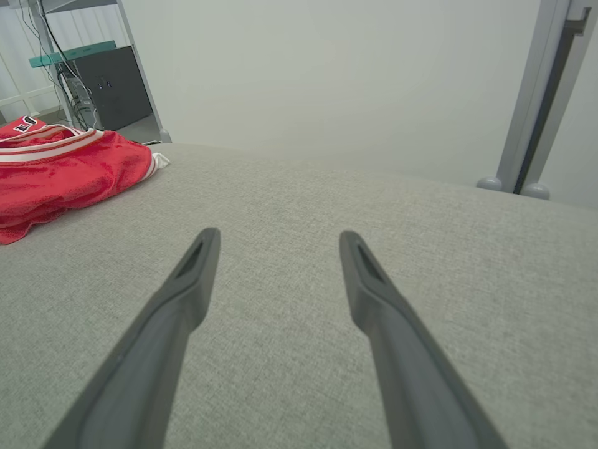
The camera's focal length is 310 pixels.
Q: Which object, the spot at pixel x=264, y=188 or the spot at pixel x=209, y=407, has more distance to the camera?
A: spot at pixel x=264, y=188
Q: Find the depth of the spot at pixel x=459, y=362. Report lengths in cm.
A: 15.7
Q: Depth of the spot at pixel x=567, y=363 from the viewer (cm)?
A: 15.2
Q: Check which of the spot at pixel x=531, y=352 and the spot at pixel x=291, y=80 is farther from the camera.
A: spot at pixel x=291, y=80
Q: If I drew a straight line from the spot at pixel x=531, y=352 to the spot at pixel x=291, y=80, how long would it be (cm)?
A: 64.9
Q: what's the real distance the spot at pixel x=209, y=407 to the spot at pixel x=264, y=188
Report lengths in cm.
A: 23.0
